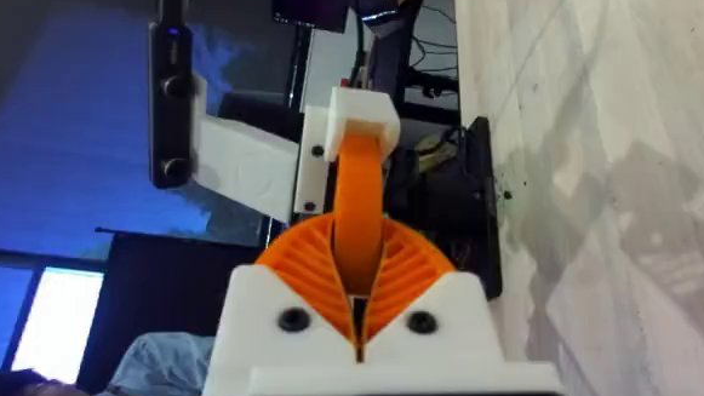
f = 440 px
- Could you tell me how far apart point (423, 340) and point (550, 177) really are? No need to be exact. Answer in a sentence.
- The 3D distance between point (423, 340) and point (550, 177) comes to 28 centimeters.
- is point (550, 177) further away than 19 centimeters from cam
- Yep
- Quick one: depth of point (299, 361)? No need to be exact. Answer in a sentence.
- Relative to the camera, point (299, 361) sits at a depth of 12 centimeters.
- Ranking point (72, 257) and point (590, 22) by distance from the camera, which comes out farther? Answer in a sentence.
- Of point (72, 257) and point (590, 22), the more remote from the camera is point (72, 257).
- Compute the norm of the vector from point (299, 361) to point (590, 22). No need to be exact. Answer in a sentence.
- As the crow flies, point (299, 361) to point (590, 22) is 34 centimeters.
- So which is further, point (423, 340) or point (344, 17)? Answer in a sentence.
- For point (423, 340) versus point (344, 17), the deeper object is point (344, 17).
